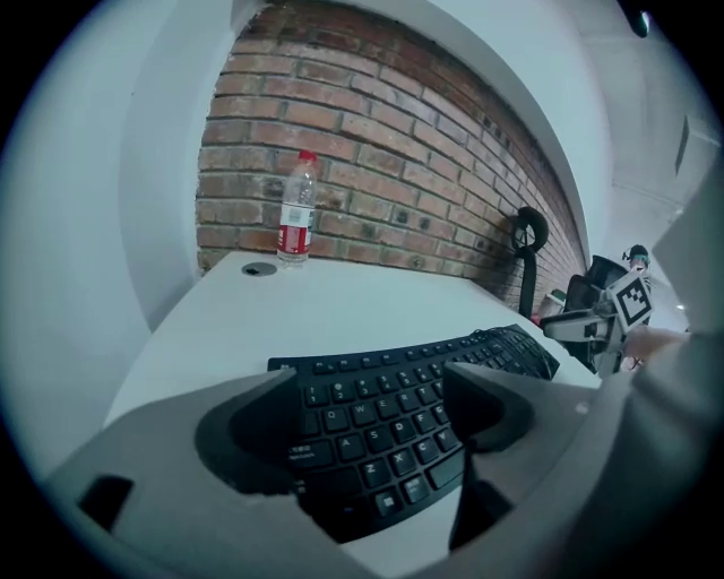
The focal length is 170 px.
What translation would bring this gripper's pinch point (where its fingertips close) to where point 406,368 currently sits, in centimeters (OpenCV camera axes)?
(2.9, 2.2, 3.9)

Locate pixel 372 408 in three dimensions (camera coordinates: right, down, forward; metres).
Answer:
(0.004, 0.088, 0.109)

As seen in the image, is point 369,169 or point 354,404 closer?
point 354,404

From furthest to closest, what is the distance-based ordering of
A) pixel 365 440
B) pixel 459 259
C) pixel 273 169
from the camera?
pixel 459 259
pixel 273 169
pixel 365 440

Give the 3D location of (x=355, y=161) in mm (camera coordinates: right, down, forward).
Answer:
(-24, -286, 338)

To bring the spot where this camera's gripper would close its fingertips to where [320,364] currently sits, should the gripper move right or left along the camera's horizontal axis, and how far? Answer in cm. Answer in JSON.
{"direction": "left", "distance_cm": 4.5}

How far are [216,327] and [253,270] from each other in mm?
154

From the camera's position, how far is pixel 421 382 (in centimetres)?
13.7

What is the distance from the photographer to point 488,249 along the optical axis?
601 mm

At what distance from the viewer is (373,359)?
0.15 m

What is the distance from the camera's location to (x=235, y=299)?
208 mm

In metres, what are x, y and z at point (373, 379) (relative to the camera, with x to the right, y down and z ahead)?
(0.006, 0.076, 0.131)

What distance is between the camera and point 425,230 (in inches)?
18.76

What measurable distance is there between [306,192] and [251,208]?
0.15 m

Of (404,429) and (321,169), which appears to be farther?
(321,169)

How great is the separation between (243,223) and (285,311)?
0.26 meters

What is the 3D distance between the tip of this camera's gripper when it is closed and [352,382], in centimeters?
3.2

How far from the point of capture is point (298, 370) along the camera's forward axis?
0.12 meters

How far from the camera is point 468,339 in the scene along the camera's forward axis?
0.21 meters

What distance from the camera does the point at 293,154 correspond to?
0.29 m

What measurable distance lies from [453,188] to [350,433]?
585 millimetres

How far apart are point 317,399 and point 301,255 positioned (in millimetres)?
276

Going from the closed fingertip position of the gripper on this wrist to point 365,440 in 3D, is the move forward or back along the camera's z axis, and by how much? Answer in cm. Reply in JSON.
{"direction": "back", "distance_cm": 2.2}

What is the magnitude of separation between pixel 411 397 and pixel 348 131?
1.552ft

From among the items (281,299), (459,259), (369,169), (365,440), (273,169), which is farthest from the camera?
(459,259)

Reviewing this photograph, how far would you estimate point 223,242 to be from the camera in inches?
12.78
